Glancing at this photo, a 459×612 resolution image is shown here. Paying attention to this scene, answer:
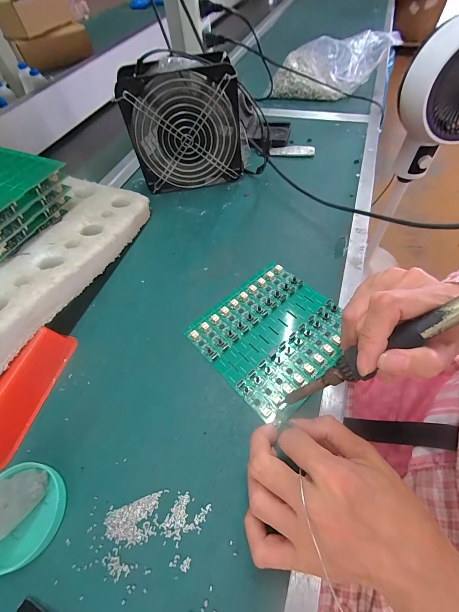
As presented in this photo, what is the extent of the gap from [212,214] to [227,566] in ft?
1.249

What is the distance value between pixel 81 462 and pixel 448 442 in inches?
13.44

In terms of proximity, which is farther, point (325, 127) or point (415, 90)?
point (415, 90)

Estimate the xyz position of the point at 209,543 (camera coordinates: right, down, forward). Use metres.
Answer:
(-0.014, 0.168, 0.200)

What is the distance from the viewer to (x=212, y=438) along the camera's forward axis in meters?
0.239

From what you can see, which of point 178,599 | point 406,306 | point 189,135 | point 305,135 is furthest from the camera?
point 305,135

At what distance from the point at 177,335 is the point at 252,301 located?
0.291 ft

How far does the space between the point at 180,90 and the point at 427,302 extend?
1.195ft

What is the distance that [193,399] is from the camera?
26.0 centimetres

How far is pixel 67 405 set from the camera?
10.45 inches

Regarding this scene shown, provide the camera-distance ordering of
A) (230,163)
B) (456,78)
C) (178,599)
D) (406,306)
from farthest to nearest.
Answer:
(456,78)
(230,163)
(178,599)
(406,306)

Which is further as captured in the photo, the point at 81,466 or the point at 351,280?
the point at 351,280

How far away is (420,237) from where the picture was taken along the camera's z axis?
4.340 feet

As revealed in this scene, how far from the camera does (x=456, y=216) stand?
1651 millimetres

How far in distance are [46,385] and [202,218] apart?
28.0 cm

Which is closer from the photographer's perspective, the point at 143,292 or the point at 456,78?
the point at 143,292

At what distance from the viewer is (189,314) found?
1.031ft

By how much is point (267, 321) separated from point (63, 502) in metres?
0.232

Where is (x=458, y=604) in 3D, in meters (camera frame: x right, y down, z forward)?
(0.125, 0.162, 0.153)

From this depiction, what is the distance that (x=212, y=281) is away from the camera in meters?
0.341

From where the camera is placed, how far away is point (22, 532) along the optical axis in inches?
8.27

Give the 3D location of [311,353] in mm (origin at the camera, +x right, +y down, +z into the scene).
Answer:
(79, 46, 271)

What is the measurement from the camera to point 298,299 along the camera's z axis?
1.014ft
